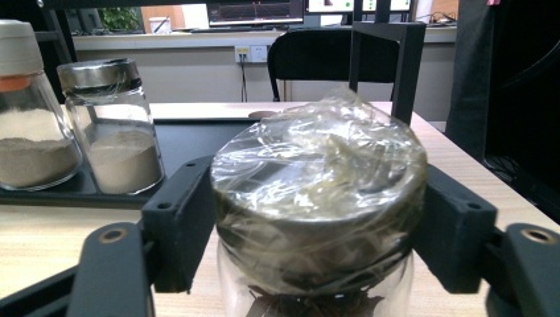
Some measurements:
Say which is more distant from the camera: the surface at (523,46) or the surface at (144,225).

the surface at (523,46)

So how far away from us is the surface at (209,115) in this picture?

505 mm

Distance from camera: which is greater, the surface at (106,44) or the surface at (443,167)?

the surface at (106,44)

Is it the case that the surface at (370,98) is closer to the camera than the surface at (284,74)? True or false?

false

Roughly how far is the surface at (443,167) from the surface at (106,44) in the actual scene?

1892 mm

